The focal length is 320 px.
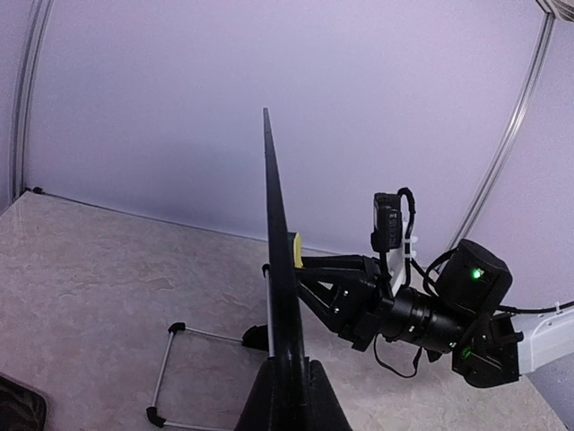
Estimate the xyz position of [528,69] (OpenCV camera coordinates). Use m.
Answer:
(0.738, -0.448, 0.700)

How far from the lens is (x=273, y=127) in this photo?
625mm

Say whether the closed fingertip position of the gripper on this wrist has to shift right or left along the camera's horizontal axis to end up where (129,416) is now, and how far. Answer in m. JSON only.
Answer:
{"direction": "left", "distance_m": 0.165}

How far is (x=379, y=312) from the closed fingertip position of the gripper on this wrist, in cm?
20.2

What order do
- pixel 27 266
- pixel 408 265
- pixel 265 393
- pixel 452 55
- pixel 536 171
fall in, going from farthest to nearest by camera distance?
pixel 536 171 > pixel 452 55 > pixel 27 266 > pixel 408 265 > pixel 265 393

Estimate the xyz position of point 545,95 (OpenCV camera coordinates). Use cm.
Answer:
(76.1, -35.5, 66.9)

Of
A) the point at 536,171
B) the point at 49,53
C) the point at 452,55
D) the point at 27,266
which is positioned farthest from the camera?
the point at 536,171

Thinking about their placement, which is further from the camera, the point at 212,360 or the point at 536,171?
the point at 536,171

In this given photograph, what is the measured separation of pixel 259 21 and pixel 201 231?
43.6cm

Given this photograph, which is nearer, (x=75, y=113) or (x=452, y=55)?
(x=75, y=113)

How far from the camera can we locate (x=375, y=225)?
0.294 metres

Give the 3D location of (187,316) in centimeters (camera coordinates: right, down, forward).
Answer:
(-14.3, 14.3, 42.3)

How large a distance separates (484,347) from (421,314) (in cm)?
8.3

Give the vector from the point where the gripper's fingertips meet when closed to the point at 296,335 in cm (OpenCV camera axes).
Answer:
(0.1, -2.4, -2.5)

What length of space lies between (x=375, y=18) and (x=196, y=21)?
1.189 feet

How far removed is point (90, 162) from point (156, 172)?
0.146 m

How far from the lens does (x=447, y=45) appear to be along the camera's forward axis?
62.1 cm

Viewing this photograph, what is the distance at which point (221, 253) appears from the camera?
23.56 inches

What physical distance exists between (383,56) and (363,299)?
546 millimetres

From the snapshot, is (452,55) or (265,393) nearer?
(265,393)

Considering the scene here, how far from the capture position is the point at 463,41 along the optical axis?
0.624 metres

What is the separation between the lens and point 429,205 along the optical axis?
0.826m

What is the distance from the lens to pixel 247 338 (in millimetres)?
416

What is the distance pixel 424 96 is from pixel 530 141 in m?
0.395

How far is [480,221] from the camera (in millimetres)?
870

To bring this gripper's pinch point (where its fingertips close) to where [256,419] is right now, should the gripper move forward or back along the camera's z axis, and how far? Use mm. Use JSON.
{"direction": "back", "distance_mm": 32}

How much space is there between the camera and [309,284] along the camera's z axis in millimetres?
311
